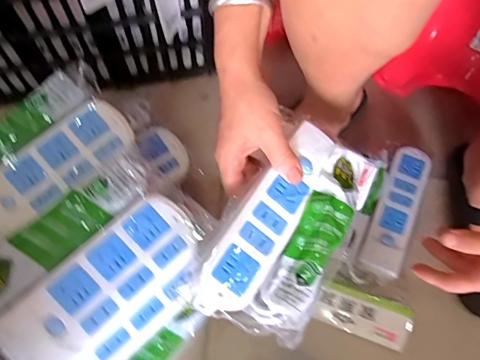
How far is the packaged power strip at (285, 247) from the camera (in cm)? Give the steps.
Opposite edges: (327, 135), (238, 325)
True size: about 20.2 cm
Size in the image = sqrt((327 - 238)^2 + (325 - 135)^2) = 210 px
Focal length: about 430 px
Distance from the camera = focal length * true size / size in the image = 430 * 20.2 / 210 = 41.4 cm
